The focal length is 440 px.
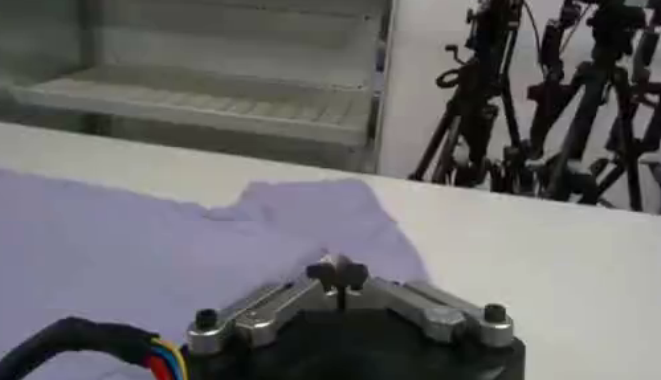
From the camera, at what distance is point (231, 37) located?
4.267 ft

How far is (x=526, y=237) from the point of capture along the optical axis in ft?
1.588

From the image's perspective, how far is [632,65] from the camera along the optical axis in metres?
1.079

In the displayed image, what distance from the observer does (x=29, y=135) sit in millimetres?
634

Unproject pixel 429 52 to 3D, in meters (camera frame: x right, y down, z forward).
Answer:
(0.281, -0.390, 1.237)

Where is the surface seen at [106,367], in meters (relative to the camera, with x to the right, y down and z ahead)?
(-0.145, 0.114, 0.282)

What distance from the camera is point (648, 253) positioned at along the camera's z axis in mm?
474

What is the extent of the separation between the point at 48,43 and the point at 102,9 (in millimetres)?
218

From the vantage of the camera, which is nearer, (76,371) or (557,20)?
(76,371)

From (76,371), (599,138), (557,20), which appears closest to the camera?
(76,371)

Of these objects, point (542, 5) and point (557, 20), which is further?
point (542, 5)

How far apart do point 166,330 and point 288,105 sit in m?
0.864

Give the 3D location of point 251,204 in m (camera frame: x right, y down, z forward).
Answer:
(-0.090, 0.016, 0.496)

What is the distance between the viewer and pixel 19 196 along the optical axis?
1.535 feet

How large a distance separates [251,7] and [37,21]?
57.1 cm

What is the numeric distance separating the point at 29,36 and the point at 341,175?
1047 millimetres

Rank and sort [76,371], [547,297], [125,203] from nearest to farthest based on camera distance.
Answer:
[76,371], [547,297], [125,203]

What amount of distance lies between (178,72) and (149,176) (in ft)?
2.966

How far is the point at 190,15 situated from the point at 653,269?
4.204 ft

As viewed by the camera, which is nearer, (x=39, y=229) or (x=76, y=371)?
(x=76, y=371)

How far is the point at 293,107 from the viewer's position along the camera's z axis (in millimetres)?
1101

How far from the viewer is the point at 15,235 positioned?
15.98 inches

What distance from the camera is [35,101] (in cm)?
108.9
